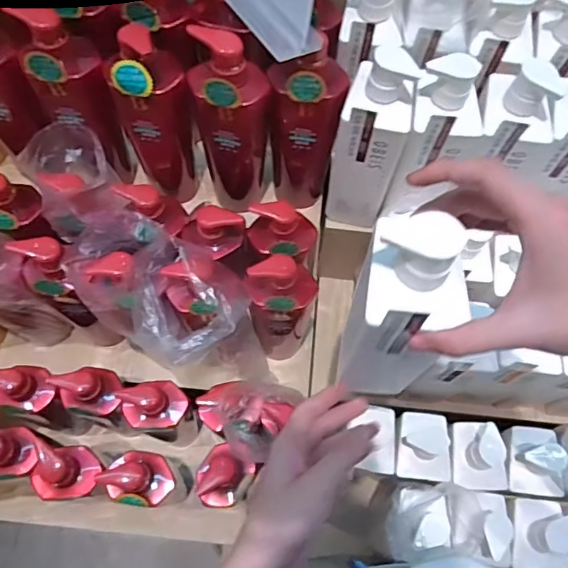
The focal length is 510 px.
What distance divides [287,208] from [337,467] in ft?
1.036

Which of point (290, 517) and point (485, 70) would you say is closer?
point (290, 517)

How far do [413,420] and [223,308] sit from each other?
307 mm

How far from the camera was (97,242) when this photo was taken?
0.538m

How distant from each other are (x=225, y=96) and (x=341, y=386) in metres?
0.307

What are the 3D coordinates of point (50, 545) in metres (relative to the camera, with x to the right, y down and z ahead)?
(-0.663, 0.741, 1.415)

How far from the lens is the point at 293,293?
0.579 metres

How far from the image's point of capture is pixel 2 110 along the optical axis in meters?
0.593

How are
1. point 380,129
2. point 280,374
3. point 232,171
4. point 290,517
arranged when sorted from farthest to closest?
point 280,374 → point 232,171 → point 380,129 → point 290,517

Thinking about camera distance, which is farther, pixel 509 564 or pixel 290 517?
pixel 509 564

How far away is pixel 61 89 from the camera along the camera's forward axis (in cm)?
54.7

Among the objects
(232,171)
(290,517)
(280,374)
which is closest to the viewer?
(290,517)

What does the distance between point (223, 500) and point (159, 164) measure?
1.378 feet

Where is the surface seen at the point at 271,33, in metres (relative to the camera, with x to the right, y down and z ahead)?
(-0.012, -0.234, 0.480)

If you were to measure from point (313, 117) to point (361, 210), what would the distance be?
141mm

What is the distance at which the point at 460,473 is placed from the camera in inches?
24.81

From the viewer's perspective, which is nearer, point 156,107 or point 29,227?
point 156,107

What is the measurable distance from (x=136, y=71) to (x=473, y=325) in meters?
0.406

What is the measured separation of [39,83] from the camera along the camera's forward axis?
54.5 cm

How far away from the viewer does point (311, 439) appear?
43.8cm

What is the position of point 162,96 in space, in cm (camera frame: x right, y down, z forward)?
(-12.9, -19.8, 54.0)

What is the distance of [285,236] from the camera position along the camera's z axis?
60.9cm

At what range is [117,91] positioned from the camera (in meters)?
0.535
